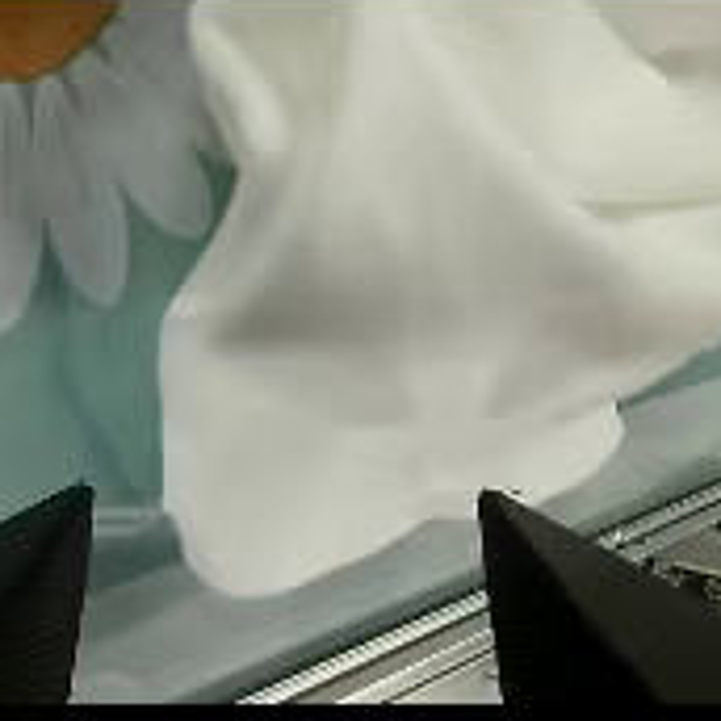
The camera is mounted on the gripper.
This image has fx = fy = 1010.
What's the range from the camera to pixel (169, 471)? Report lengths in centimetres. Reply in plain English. The distance from the camera to pixel (169, 471) comes out to 22.0 cm.
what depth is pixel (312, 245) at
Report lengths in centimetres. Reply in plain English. From where the picture was taken, pixel (312, 245) is about 21.3 cm away.
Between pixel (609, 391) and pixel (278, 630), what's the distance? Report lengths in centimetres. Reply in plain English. The actual distance between pixel (609, 391) and pixel (278, 630) is close to 12.2 cm.
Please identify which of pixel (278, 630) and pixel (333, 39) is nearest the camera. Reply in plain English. Of pixel (278, 630) and pixel (333, 39), the shallower in depth is pixel (333, 39).
